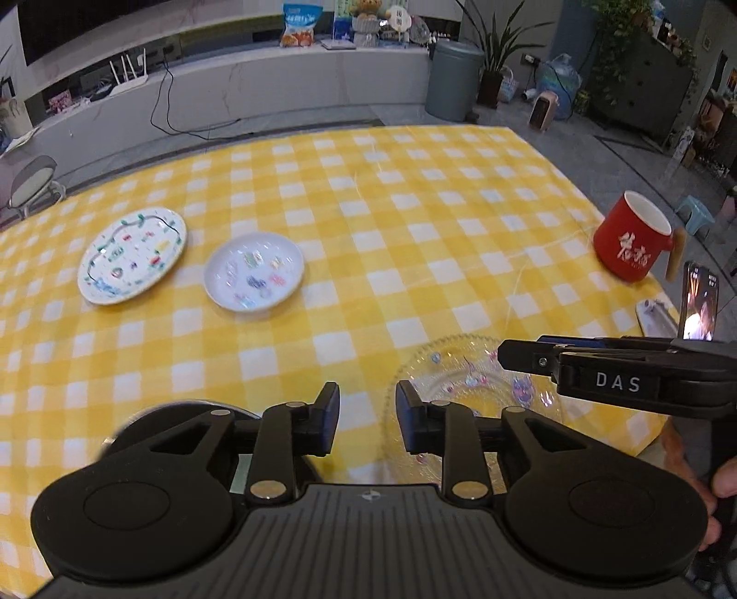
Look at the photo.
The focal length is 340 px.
Seen from the camera, the yellow-and-white checked tablecloth at [369, 220] lies at a depth of 0.37 meters.
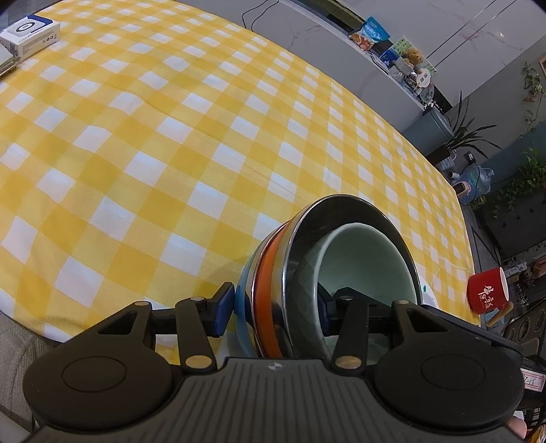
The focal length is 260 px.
Seen from the camera, the spot at pixel [371, 309] lies at a depth of 0.10 meters.
